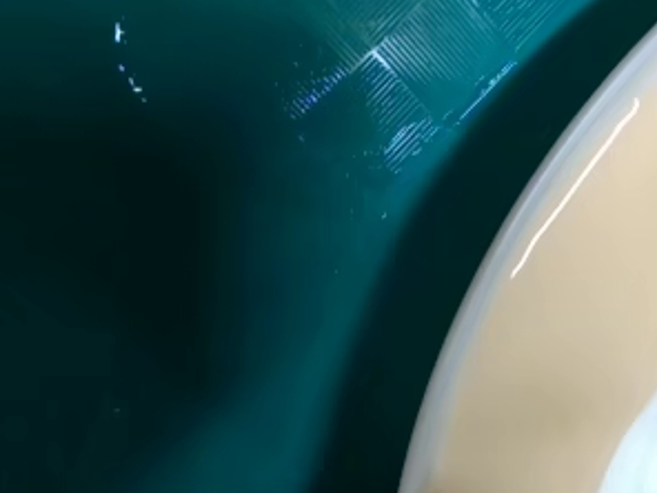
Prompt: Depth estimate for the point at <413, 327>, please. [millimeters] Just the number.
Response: 91

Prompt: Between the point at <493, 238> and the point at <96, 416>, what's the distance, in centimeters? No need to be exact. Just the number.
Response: 5

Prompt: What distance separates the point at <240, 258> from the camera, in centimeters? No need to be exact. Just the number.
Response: 9

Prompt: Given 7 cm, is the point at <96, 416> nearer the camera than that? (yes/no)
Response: no

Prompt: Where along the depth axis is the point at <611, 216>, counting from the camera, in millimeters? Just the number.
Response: 91

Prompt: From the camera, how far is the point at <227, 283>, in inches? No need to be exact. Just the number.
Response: 3

